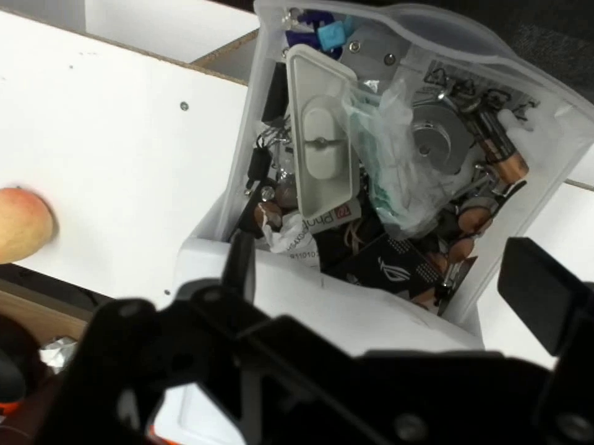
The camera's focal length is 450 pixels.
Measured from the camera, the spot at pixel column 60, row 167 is 459 mm away.
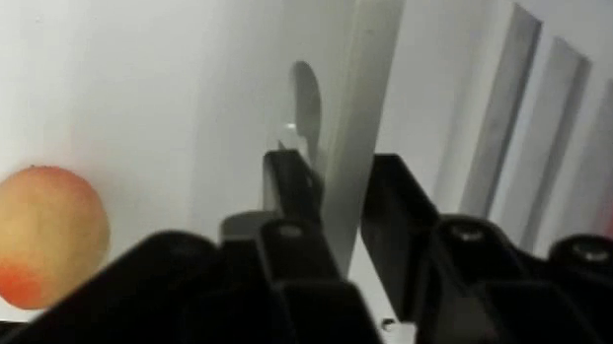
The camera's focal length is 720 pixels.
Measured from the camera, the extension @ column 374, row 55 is 146 mm away.
